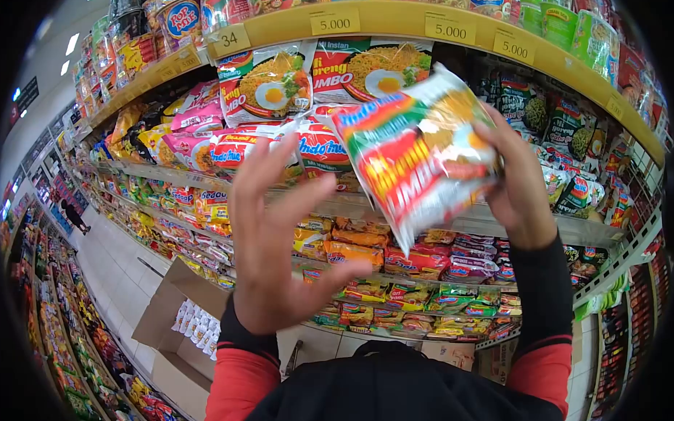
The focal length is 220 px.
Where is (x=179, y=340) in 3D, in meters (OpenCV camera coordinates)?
(-0.769, 0.640, 0.739)

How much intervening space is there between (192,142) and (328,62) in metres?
0.255

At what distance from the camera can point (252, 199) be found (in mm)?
120

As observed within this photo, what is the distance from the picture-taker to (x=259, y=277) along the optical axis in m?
0.121

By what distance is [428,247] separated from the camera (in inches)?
17.17

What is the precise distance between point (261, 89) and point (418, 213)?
23.4 centimetres

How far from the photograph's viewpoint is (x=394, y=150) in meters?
0.157

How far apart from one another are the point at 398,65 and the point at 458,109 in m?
0.094

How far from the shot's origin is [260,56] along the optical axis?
21.5 cm

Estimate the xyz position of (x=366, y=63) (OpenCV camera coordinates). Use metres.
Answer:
(0.033, -0.164, 0.208)

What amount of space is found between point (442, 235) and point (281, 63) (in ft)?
1.347

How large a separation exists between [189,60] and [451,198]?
376mm

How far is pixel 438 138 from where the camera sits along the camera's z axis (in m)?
0.148

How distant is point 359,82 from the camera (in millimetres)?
227

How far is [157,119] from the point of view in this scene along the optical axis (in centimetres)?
39.7

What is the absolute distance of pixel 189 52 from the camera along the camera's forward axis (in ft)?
0.658

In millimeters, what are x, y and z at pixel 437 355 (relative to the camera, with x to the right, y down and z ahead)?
(521, 767, 899)

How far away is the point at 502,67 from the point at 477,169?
0.311 m
